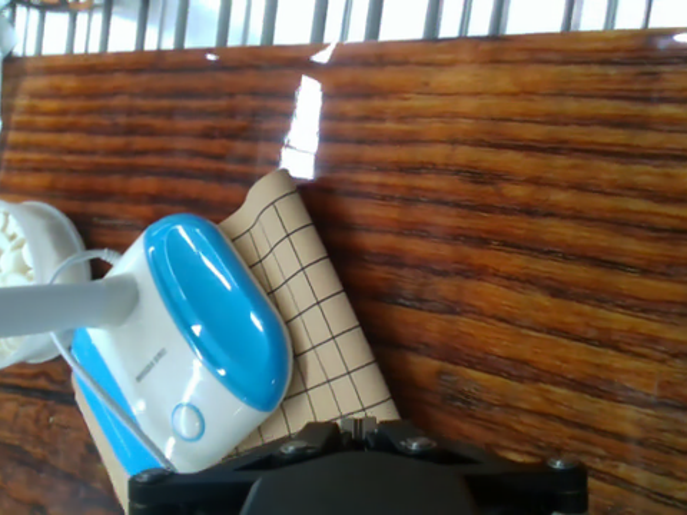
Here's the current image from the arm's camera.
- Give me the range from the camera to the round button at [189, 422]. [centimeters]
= 42.6
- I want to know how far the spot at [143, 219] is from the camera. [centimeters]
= 49.5
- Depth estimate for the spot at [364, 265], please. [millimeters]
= 401
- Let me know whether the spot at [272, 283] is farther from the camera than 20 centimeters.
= Yes
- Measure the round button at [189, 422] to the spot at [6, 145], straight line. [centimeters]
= 32.0
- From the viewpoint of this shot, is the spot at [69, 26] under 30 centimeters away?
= No
